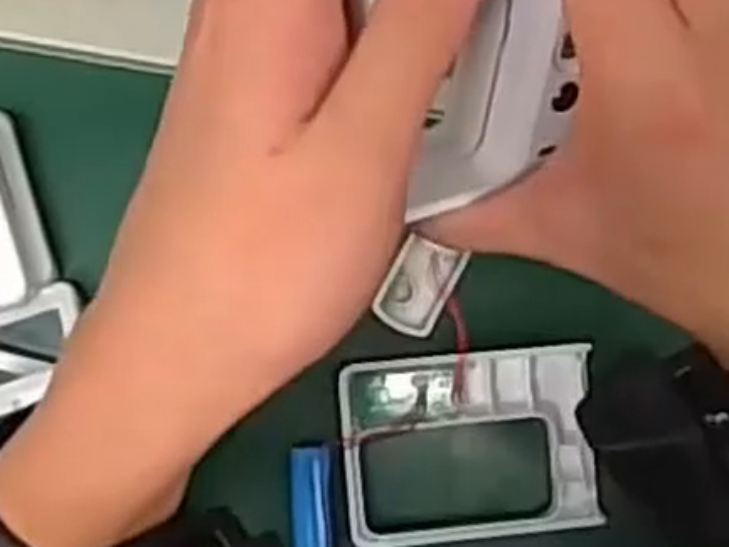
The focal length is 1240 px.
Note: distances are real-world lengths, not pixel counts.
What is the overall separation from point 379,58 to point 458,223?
0.225 feet

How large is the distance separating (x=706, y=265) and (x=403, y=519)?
213 mm

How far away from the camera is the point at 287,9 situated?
0.240m

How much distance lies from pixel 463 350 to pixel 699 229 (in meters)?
0.186

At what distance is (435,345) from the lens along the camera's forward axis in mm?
453

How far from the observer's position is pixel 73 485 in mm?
277

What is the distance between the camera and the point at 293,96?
9.35 inches

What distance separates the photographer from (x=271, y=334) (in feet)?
0.825

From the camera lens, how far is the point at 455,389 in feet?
1.478

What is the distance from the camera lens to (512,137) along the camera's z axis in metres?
0.306

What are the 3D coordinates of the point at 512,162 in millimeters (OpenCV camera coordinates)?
(37, -28, 308)

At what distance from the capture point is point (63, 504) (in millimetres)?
280

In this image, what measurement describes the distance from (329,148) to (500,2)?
0.259 feet

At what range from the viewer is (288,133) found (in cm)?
23.6

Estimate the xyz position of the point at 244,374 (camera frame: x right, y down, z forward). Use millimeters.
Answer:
(-24, 21, 255)

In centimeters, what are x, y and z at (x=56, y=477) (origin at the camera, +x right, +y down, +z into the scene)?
(-6.9, 4.6, 28.0)
